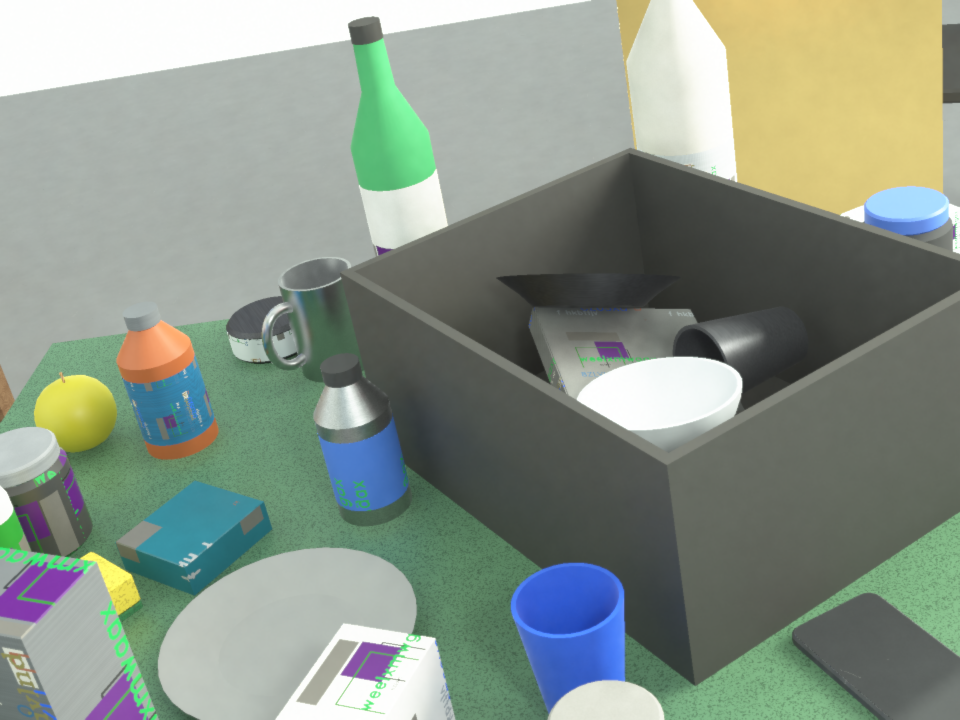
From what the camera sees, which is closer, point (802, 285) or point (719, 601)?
point (719, 601)

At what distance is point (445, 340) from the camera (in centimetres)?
95.7

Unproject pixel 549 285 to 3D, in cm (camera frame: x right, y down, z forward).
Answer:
(5.3, -5.7, 103.1)

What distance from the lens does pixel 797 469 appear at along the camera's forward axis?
32.89 inches

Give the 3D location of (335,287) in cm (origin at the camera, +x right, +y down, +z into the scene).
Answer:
(-13.3, -6.6, 123.7)

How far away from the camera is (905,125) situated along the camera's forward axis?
2506mm

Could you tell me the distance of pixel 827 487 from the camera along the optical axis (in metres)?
0.858

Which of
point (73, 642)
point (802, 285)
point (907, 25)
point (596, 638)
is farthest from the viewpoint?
point (907, 25)

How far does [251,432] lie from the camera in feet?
4.008

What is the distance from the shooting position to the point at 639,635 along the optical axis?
888 mm

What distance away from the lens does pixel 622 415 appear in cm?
100.8

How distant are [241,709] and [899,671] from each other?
0.419 metres

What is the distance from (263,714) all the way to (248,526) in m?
0.210

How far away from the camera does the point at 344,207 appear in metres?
3.919

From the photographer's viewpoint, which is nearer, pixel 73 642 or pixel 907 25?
pixel 73 642

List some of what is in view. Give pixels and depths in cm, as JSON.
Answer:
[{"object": "plate", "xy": [275, 629], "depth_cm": 96.5}]

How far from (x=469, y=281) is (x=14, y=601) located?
540mm

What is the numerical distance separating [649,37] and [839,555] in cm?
50.8
